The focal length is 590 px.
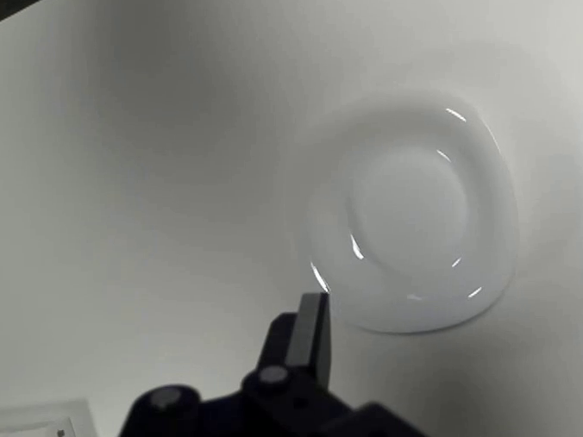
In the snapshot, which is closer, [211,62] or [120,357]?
[211,62]

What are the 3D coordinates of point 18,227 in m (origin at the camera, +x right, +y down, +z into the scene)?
(-0.345, 0.013, 0.817)

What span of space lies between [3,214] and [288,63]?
18.07 inches

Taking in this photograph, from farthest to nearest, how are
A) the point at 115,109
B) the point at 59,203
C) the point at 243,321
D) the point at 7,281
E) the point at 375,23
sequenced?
1. the point at 7,281
2. the point at 59,203
3. the point at 115,109
4. the point at 243,321
5. the point at 375,23

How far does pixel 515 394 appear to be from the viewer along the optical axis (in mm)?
520

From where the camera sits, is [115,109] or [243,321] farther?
[115,109]

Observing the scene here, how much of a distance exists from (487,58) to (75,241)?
0.54 meters

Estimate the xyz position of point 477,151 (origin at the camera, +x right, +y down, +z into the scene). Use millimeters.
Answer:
(164, -60, 506)

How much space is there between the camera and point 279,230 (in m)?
0.62

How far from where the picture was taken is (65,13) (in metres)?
0.73

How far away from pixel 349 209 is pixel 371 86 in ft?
0.39

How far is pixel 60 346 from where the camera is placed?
2.655ft

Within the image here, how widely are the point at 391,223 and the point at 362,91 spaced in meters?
0.13

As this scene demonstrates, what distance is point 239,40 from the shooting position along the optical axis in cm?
62.2

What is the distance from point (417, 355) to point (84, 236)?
437 mm

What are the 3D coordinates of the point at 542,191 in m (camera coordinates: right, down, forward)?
(0.217, -0.024, 0.489)

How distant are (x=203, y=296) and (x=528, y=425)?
14.70 inches

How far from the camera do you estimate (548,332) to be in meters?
0.50

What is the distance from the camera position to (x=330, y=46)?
1.878ft

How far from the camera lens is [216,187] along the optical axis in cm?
65.8

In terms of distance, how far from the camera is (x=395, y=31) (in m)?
0.54

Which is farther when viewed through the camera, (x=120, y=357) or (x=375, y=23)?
(x=120, y=357)

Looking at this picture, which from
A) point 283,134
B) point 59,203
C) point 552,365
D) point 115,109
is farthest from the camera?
point 59,203
